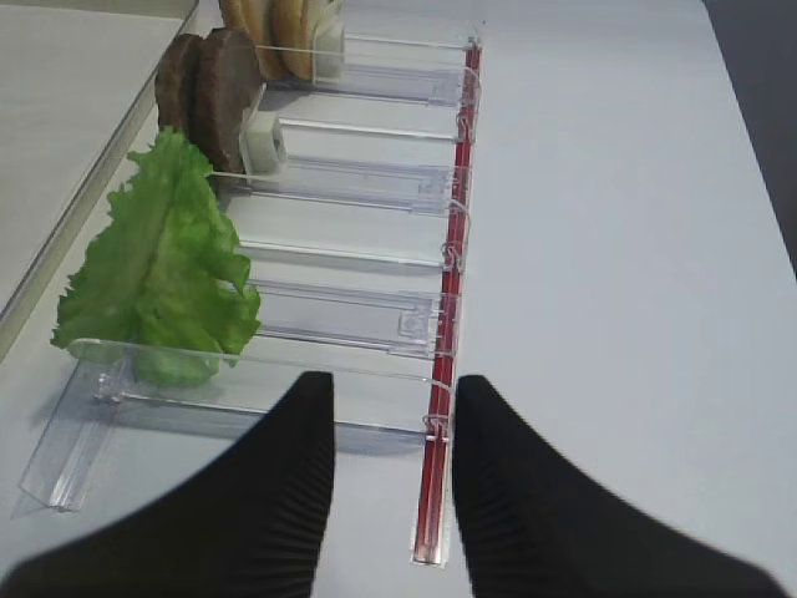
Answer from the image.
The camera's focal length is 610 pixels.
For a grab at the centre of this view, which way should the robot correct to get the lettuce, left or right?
Left
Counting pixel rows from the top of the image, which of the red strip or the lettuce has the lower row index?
The lettuce
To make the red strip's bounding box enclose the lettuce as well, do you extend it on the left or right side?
Left
